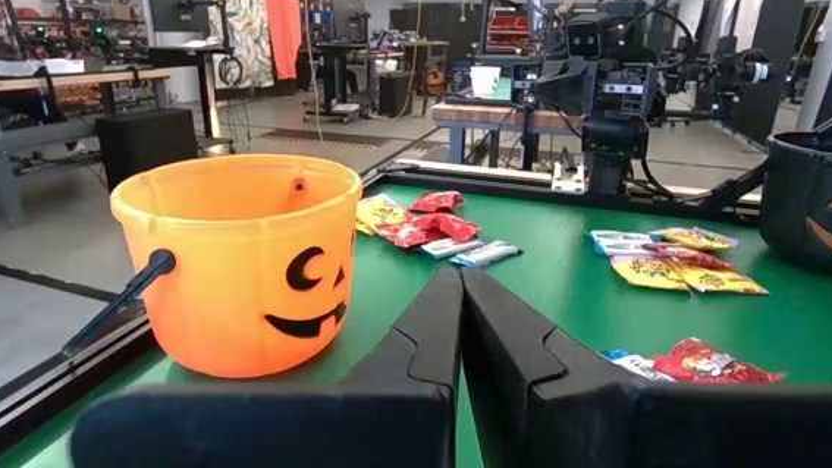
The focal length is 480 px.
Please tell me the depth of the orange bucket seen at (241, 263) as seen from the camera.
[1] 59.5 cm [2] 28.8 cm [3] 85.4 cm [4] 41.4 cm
[2]
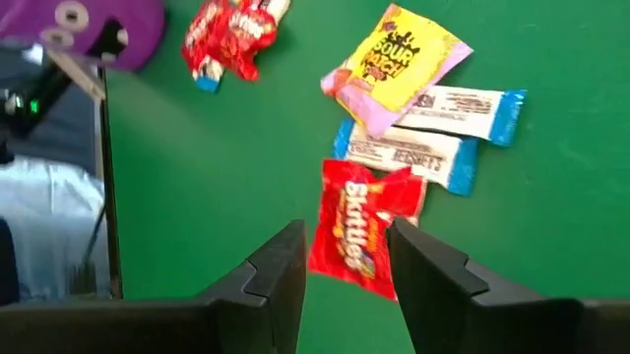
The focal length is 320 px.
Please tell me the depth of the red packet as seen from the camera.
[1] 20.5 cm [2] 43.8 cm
[1]
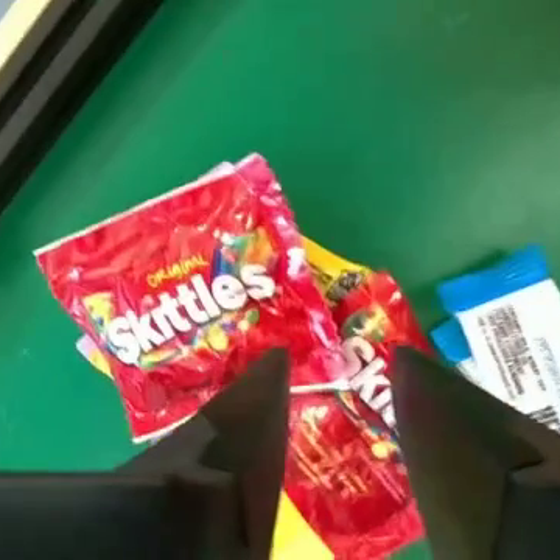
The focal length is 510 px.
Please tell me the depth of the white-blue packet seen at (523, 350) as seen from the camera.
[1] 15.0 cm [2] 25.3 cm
[1]
